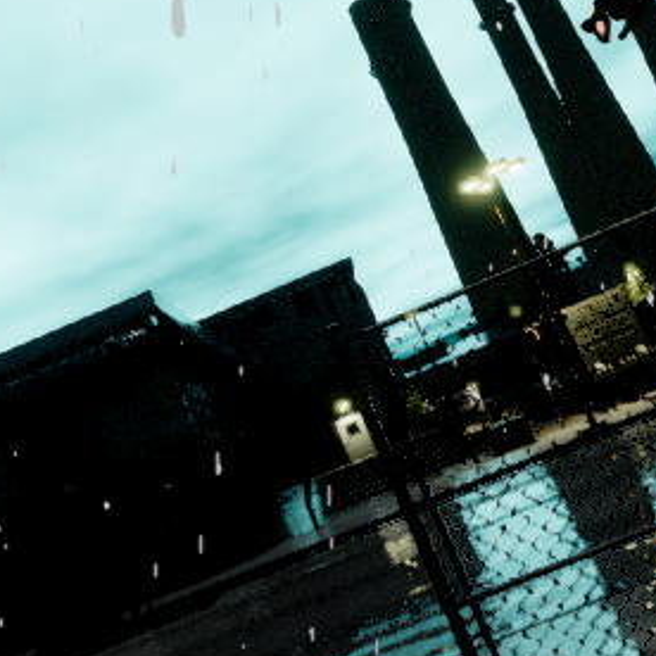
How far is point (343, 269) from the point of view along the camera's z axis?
59238 millimetres

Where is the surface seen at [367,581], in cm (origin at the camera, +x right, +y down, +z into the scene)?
(73, 523, 1561)

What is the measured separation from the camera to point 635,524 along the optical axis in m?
11.8

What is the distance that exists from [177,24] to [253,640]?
559 inches

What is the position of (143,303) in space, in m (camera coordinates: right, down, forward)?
(-7.13, -0.90, 28.47)

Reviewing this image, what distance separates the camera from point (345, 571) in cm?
1782

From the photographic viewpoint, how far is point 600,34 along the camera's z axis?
1555 cm

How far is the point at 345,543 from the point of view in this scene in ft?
75.4

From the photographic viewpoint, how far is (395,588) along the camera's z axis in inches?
545

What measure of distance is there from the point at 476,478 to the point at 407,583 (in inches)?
399

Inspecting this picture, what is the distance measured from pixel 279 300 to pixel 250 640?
153 ft

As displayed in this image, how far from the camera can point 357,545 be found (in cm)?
2148

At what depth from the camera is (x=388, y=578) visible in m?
15.0

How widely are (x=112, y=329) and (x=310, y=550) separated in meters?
11.7

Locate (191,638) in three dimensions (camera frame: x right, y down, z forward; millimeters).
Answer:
(-3203, 7131, 17063)

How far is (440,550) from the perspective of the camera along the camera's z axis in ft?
51.9
